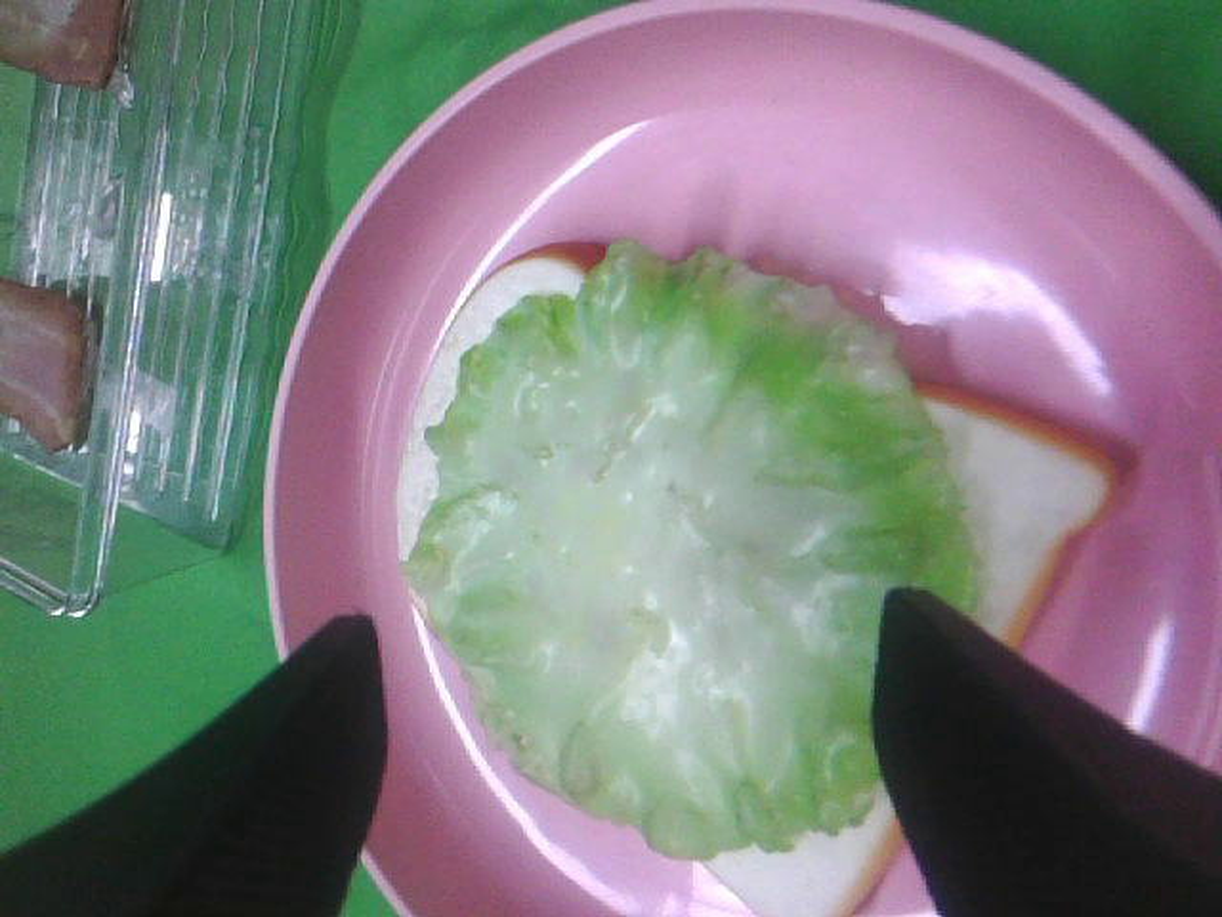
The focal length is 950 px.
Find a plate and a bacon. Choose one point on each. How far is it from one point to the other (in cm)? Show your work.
Plate: pixel (863, 144), depth: about 17.7 cm
Bacon: pixel (44, 329), depth: about 30.1 cm
Gap in the image plane: about 22.5 cm
Depth gap = 30.1 - 17.7 = 12.4 cm
Total distance = sqrt(gap in the image plane^2 + depth gap^2) = sqrt(22.5^2 + 12.4^2) = 25.7 cm
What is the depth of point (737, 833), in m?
0.183
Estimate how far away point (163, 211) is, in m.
0.283
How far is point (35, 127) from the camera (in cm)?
31.1
